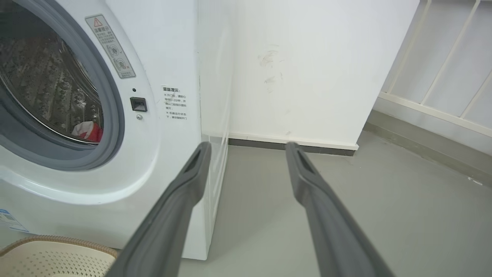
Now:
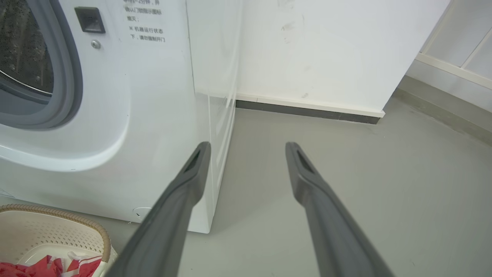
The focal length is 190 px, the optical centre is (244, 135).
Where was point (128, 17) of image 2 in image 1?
[166, 107]
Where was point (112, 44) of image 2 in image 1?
[151, 117]
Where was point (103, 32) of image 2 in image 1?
[146, 110]
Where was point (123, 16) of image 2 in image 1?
[163, 106]
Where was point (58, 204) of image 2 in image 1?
[72, 236]
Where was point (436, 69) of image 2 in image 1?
[401, 105]
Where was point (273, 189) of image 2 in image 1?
[263, 218]
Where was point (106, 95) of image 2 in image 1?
[139, 147]
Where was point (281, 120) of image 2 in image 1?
[269, 155]
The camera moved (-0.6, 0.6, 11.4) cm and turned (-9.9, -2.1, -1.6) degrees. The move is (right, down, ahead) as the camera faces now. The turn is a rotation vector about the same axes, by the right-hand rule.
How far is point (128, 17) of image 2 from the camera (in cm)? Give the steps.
In image 1: (166, 107)
Lens distortion: small
Corrected for the turn = (166, 107) rotated by (9.9, 2.1, 1.6) degrees = (172, 71)
Parallax in y = 71 - 17 = 54 px
Pixels from centre = 71 - 135 = -64 px
Depth = (focal length * move down - pixels from centre * move ahead) / parallax = (190 * 0.6 - (-64) * 11.4) / 54 = (114 - (-729.6)) / 54 = 843.6 / 54 = 15.6 cm
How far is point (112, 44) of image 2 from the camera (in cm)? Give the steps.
In image 1: (151, 117)
Lens distortion: small
Corrected for the turn = (151, 117) rotated by (9.9, 2.1, 1.6) degrees = (158, 81)
Parallax in x = 158 - 112 = 46 px
Pixels from centre = 158 - 244 = -86 px
Depth = (focal length * move right - pixels from centre * move ahead) / parallax = (190 * (-0.6) - (-86) * 11.4) / 46 = (-114 - (-980.4)) / 46 = 866.4 / 46 = 18.8 cm
